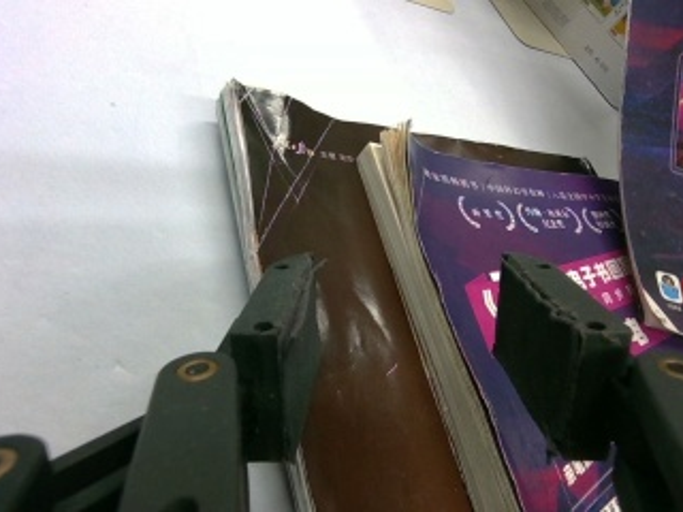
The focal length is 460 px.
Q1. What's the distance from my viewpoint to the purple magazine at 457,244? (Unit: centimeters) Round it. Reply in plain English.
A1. Its depth is about 15 centimeters.

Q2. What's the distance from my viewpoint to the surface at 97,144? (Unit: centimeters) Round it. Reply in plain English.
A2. Its depth is about 14 centimeters.

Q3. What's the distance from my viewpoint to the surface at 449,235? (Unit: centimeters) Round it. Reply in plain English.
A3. Its depth is about 15 centimeters.

